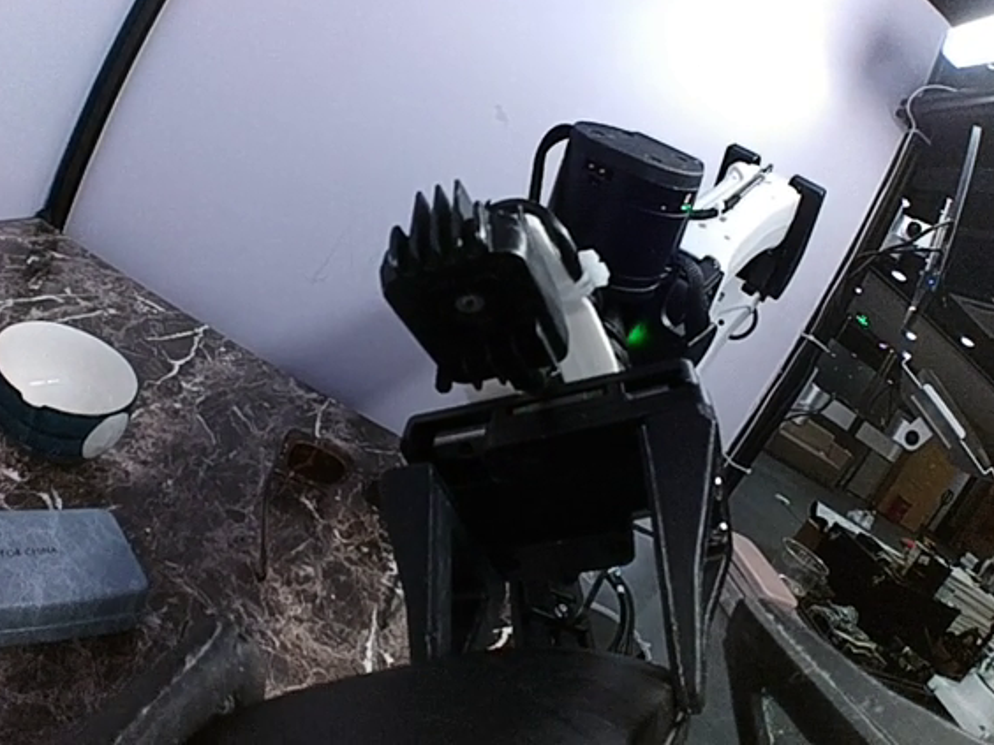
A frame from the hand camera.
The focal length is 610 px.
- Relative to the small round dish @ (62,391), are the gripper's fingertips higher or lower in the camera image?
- In the camera image, the gripper's fingertips appear lower than the small round dish @ (62,391).
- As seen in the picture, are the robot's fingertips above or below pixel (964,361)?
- In the picture, the robot's fingertips are below pixel (964,361).
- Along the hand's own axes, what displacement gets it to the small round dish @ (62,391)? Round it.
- Go 11 inches left, 4 inches down and 9 inches forward.
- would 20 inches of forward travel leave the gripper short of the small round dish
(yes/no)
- No.
